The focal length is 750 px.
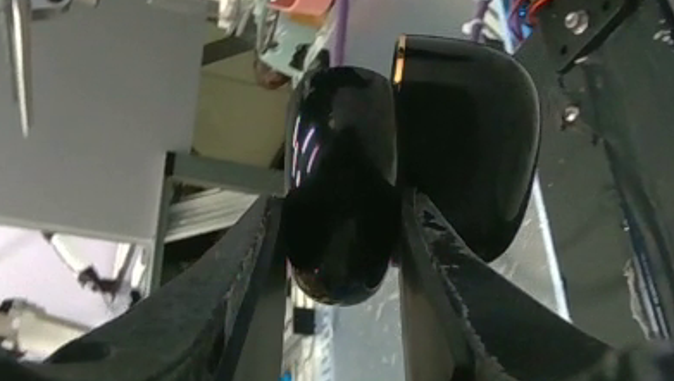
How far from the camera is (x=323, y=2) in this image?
889 millimetres

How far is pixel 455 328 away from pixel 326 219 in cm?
5.8

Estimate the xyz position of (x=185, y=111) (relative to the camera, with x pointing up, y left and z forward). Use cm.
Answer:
(26.5, 50.1, 245.7)

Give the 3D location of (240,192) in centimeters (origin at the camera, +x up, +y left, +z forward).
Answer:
(-0.1, 31.6, 246.2)

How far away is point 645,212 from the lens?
0.37 meters

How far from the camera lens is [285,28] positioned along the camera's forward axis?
965 mm

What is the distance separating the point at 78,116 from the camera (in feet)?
7.59

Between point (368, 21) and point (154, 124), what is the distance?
5.612 ft

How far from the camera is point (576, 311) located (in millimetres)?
405

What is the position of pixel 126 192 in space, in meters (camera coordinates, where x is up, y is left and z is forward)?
(-0.001, 0.633, 2.264)

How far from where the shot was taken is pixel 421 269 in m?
0.10

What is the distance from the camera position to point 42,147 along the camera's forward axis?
223.2 centimetres

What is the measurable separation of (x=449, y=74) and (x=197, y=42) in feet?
8.44

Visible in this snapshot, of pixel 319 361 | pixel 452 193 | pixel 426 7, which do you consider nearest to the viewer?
pixel 452 193

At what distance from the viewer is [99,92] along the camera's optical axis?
237.0 cm

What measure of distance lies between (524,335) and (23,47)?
773mm

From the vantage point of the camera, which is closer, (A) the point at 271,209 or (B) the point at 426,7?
(A) the point at 271,209

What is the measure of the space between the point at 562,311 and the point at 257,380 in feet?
1.14

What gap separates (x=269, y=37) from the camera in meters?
1.00

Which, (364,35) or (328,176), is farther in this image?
(364,35)

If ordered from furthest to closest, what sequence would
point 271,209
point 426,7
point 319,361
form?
point 319,361
point 426,7
point 271,209

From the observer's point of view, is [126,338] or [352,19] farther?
[352,19]
